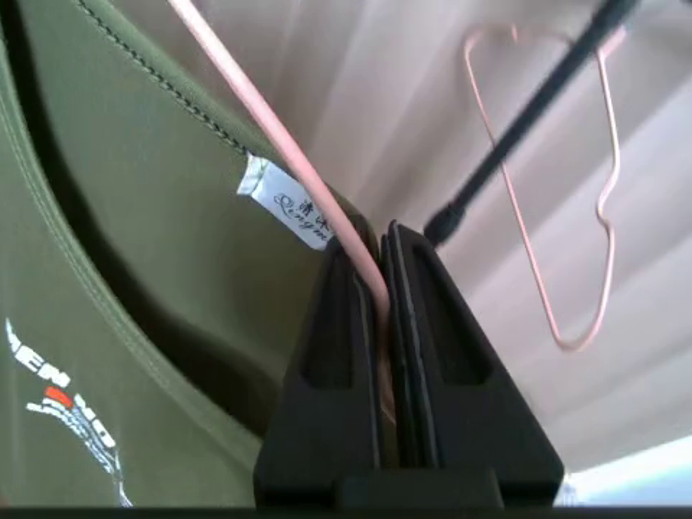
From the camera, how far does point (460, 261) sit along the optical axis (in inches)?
33.47

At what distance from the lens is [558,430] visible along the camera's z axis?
1136 mm

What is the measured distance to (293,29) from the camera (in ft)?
1.998

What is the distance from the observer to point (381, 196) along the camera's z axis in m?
0.784

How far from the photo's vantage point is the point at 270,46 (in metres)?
0.640
